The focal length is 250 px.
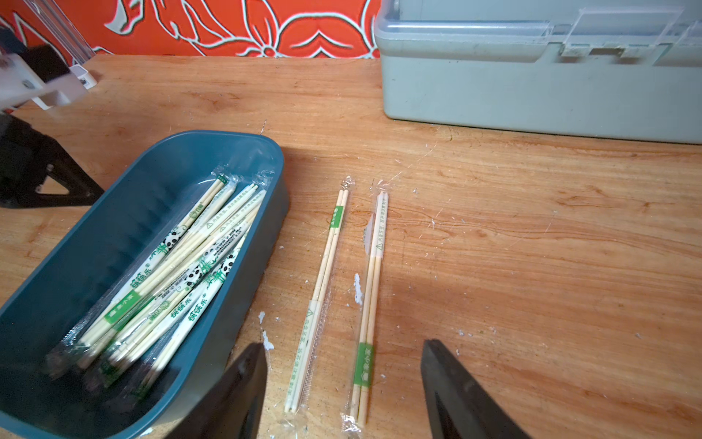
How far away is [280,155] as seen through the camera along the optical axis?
246 mm

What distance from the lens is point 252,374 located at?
8.3cm

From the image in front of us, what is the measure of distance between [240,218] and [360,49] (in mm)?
405

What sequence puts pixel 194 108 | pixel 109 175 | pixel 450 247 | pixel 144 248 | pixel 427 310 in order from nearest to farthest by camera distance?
pixel 427 310 → pixel 450 247 → pixel 144 248 → pixel 109 175 → pixel 194 108

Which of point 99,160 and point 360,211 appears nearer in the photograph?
point 360,211

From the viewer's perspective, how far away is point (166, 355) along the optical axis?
208 millimetres

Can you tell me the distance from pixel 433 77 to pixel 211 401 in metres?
0.321

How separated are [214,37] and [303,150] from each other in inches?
15.91

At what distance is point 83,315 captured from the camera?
22.3 cm

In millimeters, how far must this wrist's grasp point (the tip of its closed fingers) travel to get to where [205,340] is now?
118

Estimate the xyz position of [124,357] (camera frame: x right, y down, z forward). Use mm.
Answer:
(-186, 114, 209)

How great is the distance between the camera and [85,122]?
1.457 ft

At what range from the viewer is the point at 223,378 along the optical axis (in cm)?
7.4

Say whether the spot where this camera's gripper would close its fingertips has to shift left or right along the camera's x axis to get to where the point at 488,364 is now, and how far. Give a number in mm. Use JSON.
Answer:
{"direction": "right", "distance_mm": 112}

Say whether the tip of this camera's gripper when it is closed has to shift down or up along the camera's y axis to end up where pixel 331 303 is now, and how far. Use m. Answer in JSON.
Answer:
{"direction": "down", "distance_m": 0.026}

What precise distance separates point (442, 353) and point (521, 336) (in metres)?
0.167

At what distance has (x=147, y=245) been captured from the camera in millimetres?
271

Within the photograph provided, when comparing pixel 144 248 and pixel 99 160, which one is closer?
pixel 144 248

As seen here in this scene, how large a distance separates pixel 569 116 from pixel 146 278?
0.479 metres

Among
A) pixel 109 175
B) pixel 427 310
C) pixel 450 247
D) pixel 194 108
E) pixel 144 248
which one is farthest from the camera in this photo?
pixel 194 108

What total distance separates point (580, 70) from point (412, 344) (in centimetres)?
28.9

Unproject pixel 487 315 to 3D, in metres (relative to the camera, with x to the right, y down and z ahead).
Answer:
(0.122, 0.081, 0.209)

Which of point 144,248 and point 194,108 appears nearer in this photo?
point 144,248

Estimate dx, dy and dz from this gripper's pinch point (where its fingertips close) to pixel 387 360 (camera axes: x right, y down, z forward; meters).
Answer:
(0.034, 0.059, 0.102)

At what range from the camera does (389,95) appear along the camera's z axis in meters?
0.319

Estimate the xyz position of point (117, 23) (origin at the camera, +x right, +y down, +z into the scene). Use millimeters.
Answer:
(-521, -407, 562)

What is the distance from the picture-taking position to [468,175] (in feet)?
0.966
